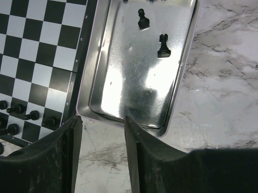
sideways offset of the silver tray at (130, 80) from fingertips (centimeters) = right: 3.7
forward gap from the gripper tips along the gripper's axis to the silver tray at (130, 80) (centimeters) = 9.8
